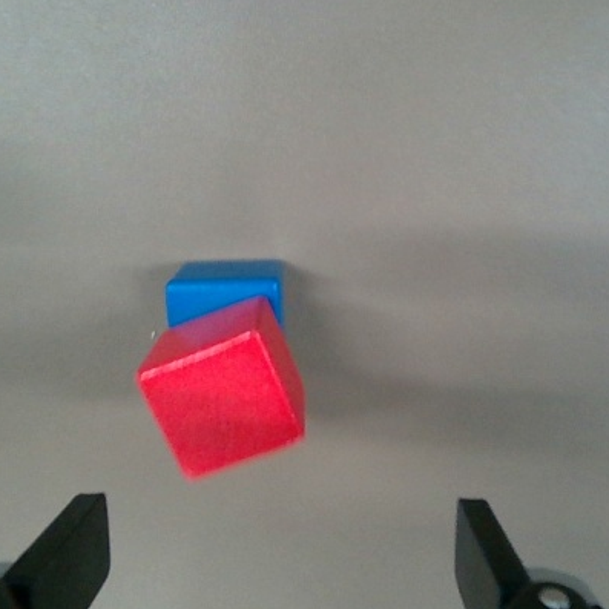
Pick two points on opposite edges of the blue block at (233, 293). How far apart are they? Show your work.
Actual span ~ 5.2 cm
Edges: (164, 294), (282, 293)
Span in pixels = sqrt((282 - 164)**2 + (294 - 293)**2) = 118 px
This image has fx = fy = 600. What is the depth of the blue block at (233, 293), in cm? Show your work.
Distance = focal length * actual span / span in pixels = 600 * 5.2 / 118 = 26.4 cm
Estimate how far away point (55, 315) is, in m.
0.31
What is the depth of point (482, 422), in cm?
33.2
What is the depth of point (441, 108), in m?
0.29
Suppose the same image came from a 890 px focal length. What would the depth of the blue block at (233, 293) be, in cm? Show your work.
Distance = focal length * actual span / span in pixels = 890 * 5.2 / 118 = 39.2 cm
